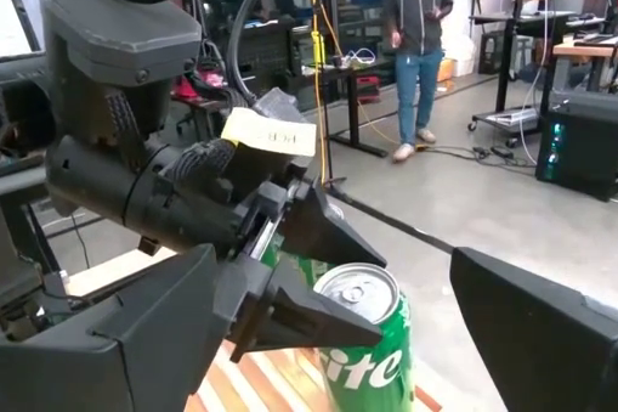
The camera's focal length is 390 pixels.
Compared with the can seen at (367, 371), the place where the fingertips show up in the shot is higher.
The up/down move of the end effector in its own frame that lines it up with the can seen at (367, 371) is 0.126m down.
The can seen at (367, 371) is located 0.154m from the end effector's fingertips.
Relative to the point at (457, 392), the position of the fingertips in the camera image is higher.
